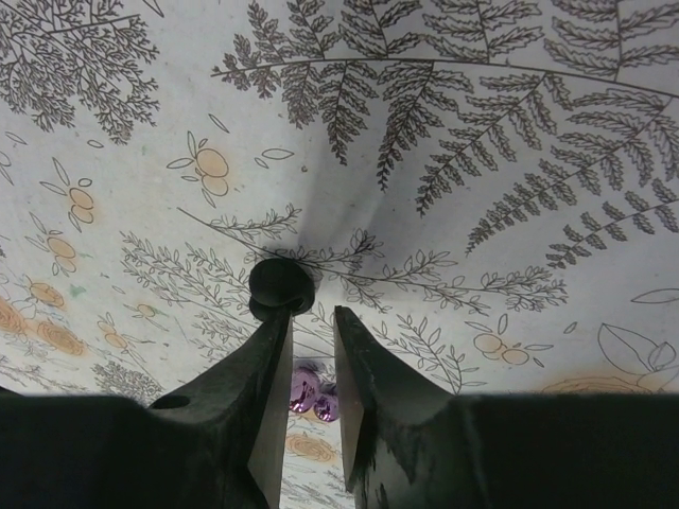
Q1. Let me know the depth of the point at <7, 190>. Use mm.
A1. It's 168 mm away.

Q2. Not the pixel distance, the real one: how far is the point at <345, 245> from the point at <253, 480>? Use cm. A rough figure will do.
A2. Close to 8 cm.

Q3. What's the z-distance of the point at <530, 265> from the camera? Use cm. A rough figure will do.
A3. I'd estimate 13 cm.

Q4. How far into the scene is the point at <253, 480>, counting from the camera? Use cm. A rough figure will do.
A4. Looks like 7 cm.

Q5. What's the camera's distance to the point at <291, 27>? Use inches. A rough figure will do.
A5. Roughly 4 in.

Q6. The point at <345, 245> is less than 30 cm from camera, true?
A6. Yes

